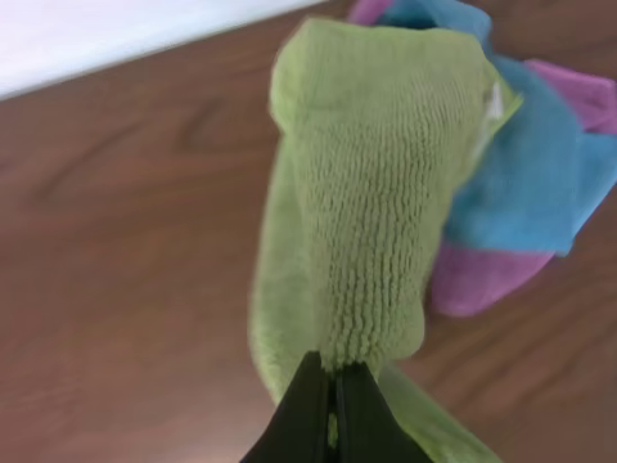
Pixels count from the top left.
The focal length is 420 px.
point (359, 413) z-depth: 0.064 m.
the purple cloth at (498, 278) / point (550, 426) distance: 0.107 m.
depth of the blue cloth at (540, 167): 0.250 m.
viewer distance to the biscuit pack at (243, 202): Can't see any biscuit pack.
